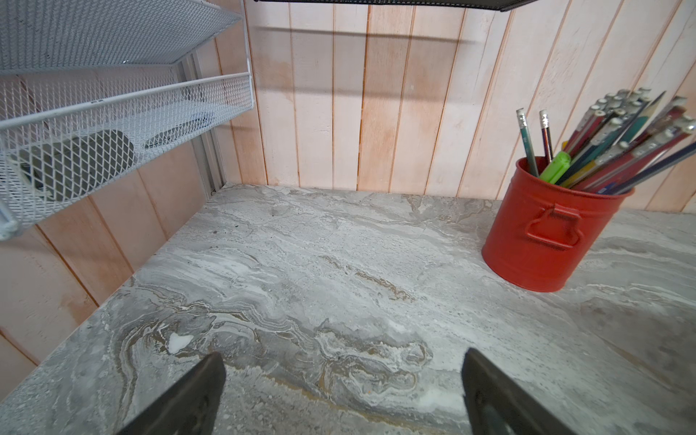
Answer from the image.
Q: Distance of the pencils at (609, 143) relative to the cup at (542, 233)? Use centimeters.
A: I'd say 8.7 centimeters.
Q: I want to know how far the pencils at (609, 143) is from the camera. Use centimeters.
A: That's 18.7 centimeters.
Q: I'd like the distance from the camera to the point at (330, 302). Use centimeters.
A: About 25.7 centimeters.
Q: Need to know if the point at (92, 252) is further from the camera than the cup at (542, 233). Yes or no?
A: yes
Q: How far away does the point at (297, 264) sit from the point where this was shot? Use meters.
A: I'd estimate 0.301 meters.
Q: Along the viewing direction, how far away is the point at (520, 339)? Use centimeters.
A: It's roughly 22.9 centimeters from the lens.
